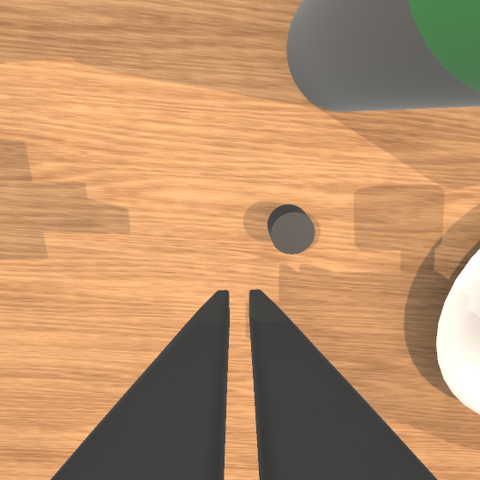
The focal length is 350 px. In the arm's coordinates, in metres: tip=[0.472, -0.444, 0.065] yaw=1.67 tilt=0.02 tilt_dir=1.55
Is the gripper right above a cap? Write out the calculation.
Cap: at (291, 229)
Spot straight below the gripper: (234, 233)
Gap right in the image ≈ 0.027 m
Gap up in the image ≈ 0.006 m
Image right, in the arm's axes = (cos(yaw), sin(yaw)) = (cos(1.67), sin(1.67)) = (-0.099, 0.995)
Image up, in the arm's axes = (-sin(yaw), cos(yaw)) = (-0.995, -0.099)
Move = gap right × image right + gap up × image up = 0.027 × (-0.099, 0.995) + 0.006 × (-0.995, -0.099) = (-0.009, 0.026) m
Goal = tip + move = (0.472, -0.444) + (-0.009, 0.026) = (0.463, -0.418) m
Distance to move = √((-0.009)² + 0.026²) = 0.028 m
Lined up (within 0.02 m)? 0.028 ≥ 0.02, so no
